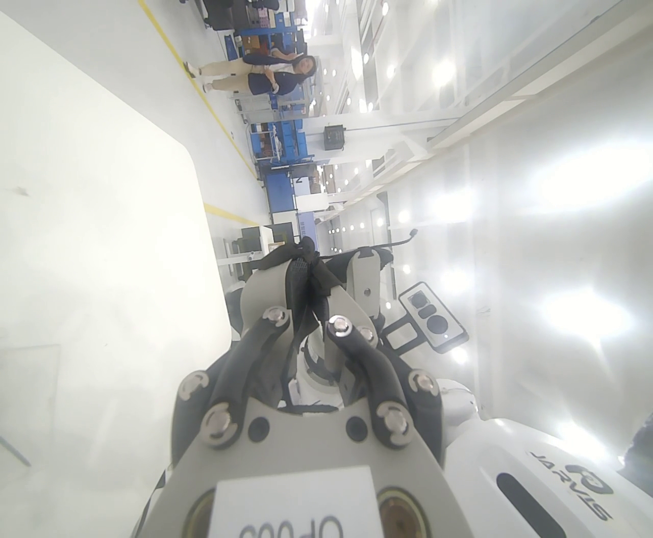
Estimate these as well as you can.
From where the picture was taken, pixel x=575, y=64 is about 2.6 m away.
Looking at the hall at x=285, y=127 and pixel x=341, y=199, the camera sits closer to the hall at x=285, y=127.
The camera depth at pixel x=560, y=330 is 2.9 m.
